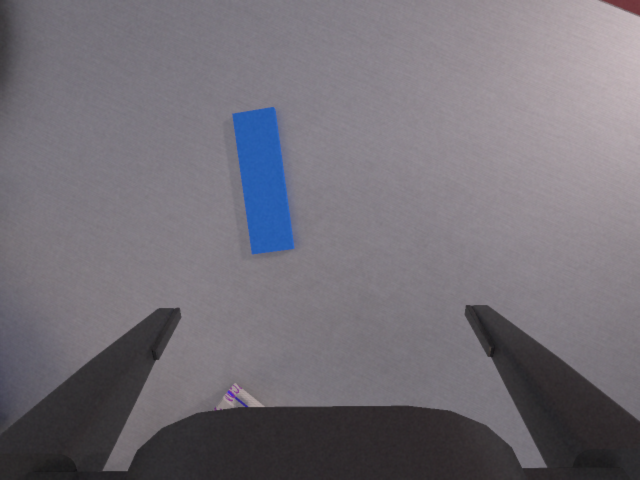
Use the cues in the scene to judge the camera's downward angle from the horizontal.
About 84 deg
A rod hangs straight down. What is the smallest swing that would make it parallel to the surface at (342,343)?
About 90 deg
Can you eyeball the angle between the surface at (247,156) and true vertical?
About 90 deg
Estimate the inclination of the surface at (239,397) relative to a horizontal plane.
About 90 deg
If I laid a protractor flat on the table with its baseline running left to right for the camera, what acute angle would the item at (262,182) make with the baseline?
About 82 deg
